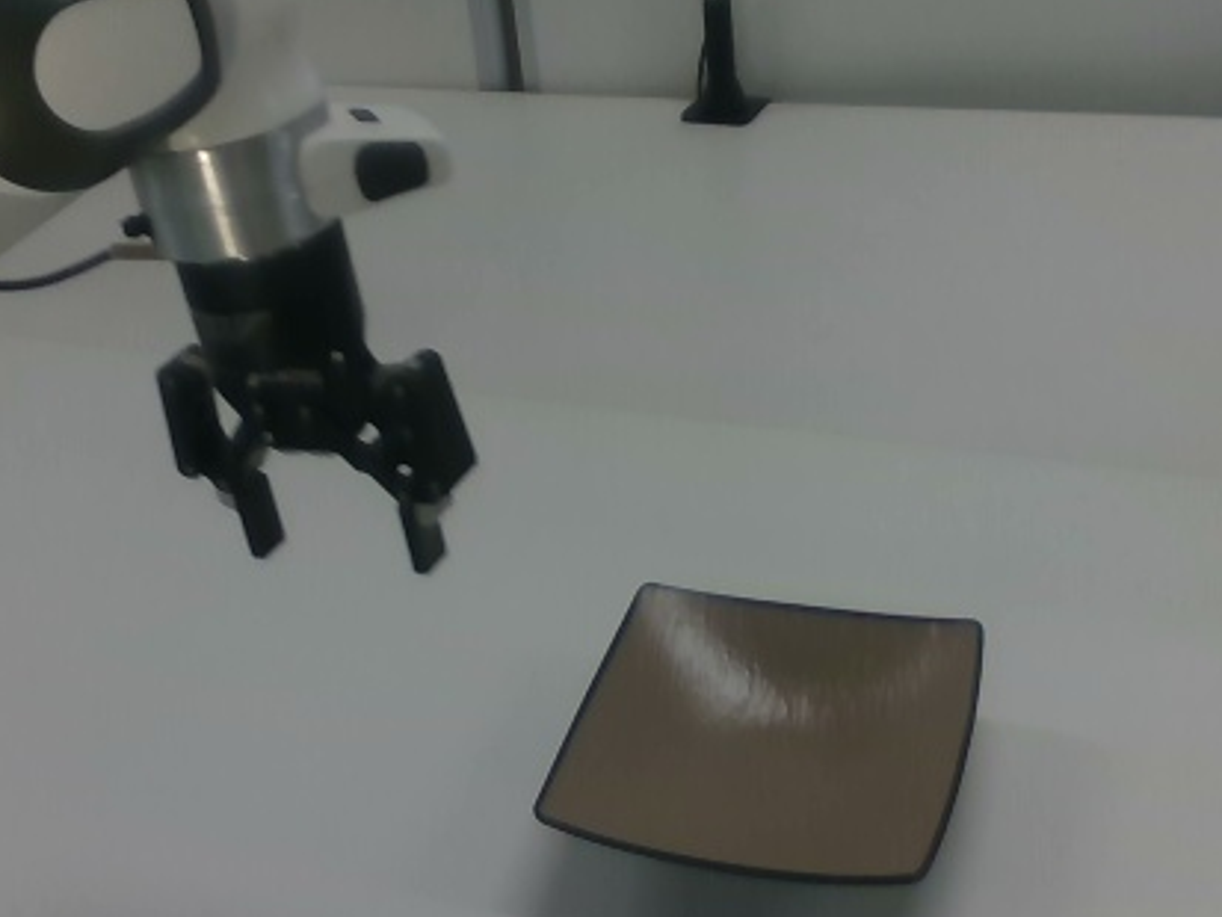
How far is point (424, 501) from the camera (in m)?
0.80
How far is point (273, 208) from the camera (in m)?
0.73
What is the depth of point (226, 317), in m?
0.76
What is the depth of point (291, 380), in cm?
79.2
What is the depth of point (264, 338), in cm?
75.6
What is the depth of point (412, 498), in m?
0.79
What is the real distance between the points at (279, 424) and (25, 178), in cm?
19.7
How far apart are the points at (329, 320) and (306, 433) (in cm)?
6.4
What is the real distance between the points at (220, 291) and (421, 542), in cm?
14.9
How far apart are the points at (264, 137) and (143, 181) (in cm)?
5.6
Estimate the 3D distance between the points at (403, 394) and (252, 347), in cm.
6.7
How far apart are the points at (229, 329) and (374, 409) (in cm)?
8.5
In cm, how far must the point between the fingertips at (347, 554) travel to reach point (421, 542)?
5.2
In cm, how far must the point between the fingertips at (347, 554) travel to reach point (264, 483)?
5.4
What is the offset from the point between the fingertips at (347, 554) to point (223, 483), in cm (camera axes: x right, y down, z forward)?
-5.8, -3.4, -0.6
